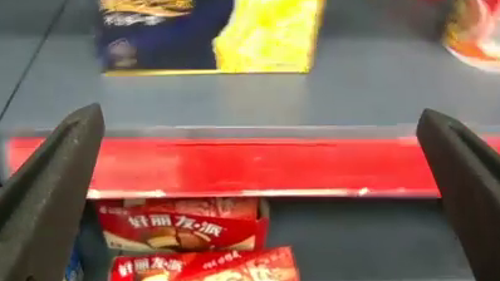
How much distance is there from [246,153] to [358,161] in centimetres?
8.0

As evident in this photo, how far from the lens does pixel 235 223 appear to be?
0.590 m

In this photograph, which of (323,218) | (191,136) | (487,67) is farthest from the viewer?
(323,218)

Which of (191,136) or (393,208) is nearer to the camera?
(191,136)

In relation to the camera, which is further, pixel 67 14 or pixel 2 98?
pixel 67 14

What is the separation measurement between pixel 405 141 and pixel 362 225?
453 millimetres

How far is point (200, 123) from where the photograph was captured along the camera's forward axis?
29.4cm

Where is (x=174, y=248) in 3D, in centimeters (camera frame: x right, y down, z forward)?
(-11.2, 16.2, 63.0)

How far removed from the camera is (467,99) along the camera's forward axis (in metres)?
0.329

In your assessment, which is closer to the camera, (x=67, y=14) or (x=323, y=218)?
(x=67, y=14)

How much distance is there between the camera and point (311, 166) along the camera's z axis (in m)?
0.297

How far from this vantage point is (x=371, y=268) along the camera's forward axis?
2.200 ft

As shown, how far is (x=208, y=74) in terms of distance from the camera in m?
0.339

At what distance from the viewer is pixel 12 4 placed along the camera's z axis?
0.401m

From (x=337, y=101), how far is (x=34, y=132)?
0.723 ft

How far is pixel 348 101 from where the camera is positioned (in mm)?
322

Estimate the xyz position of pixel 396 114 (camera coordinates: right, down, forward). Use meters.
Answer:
(0.109, -0.020, 0.312)

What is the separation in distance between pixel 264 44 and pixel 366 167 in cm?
12.4

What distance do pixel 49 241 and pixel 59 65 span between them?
28.6 centimetres

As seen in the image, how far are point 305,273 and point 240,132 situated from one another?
433 millimetres

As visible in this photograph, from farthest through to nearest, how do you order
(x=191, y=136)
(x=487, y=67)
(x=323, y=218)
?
(x=323, y=218) > (x=487, y=67) > (x=191, y=136)

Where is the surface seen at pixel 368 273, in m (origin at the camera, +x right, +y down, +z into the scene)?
(0.188, 0.210, 0.666)

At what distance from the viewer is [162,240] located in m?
0.620
